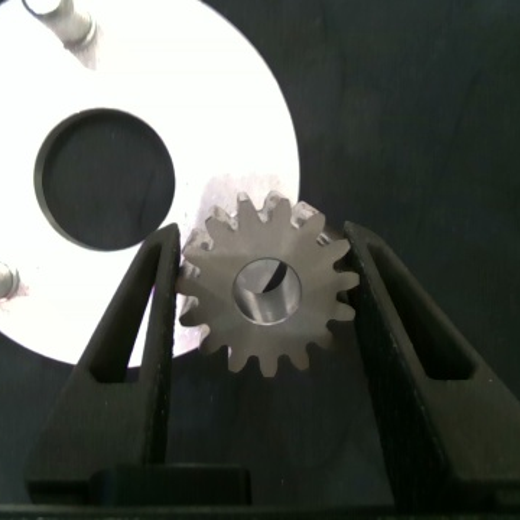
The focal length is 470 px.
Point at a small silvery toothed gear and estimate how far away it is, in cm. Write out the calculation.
Pixel: (288, 296)
Edges: (212, 351), (320, 214)
Apparent span = sqrt((320 - 212)^2 + (351 - 214)^2) = 174 px
True span ≈ 3.9 cm
Distance = focal length * true span / apparent span = 470 * 3.9 / 174 = 10.5 cm
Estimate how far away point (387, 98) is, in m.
0.17
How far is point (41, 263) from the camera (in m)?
0.17
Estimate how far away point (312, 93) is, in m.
0.17
